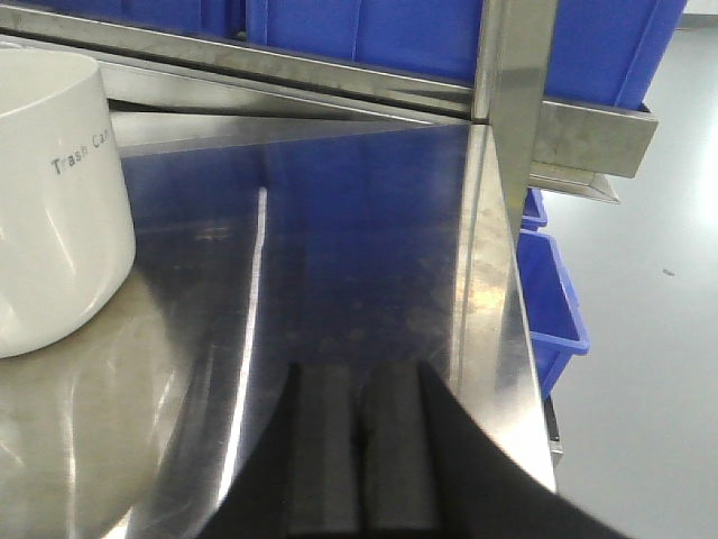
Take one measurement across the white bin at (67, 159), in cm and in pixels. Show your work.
Actual size ≈ 14.9 cm
Opposite edges: (67, 52), (67, 335)
Size in the image = 335 - 52 = 283 px
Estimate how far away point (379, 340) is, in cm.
28.9
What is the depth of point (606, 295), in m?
1.637
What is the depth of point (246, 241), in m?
0.371
